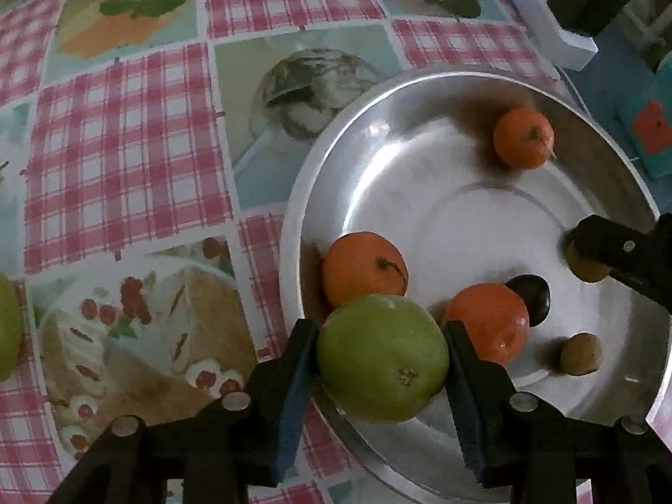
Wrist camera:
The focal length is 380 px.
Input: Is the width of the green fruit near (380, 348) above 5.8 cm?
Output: no
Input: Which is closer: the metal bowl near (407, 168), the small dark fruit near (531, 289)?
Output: the small dark fruit
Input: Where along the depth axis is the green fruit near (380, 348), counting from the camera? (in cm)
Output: 9.6 cm
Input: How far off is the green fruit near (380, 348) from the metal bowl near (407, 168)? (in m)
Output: 0.125 m
